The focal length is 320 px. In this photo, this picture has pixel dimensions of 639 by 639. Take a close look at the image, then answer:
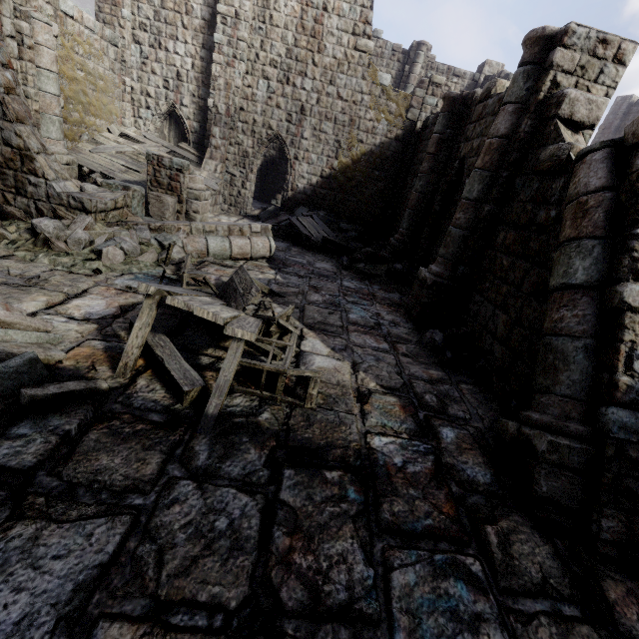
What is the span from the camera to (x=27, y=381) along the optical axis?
320 cm

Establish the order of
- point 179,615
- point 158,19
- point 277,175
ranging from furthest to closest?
point 277,175 → point 158,19 → point 179,615

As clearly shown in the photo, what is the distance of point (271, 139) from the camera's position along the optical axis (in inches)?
605

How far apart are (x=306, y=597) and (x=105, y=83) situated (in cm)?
1843

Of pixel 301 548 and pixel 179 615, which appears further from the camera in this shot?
pixel 301 548

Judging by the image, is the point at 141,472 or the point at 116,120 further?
the point at 116,120

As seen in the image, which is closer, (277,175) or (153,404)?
(153,404)

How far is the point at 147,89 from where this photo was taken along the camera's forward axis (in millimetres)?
14633

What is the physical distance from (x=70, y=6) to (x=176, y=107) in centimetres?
441

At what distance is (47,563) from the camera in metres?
2.09

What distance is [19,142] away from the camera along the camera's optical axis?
21.7 ft

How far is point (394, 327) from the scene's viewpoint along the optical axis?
7391mm

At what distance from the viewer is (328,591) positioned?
7.59 feet

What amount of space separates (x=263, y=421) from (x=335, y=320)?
11.8 ft

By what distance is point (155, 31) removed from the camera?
13758 millimetres

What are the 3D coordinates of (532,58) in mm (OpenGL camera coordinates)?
(3959, 4849, -5934)

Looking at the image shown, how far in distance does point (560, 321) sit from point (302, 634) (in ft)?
13.3

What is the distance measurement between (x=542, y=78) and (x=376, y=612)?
8218mm

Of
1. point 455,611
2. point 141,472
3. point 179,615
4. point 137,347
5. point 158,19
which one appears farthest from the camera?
point 158,19

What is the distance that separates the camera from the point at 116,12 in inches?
523

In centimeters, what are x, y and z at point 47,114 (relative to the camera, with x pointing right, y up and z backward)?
(-899, 678, -1056)

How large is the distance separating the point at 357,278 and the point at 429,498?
8.07 m

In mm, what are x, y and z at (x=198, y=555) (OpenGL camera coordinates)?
(-885, -1722, -2330)
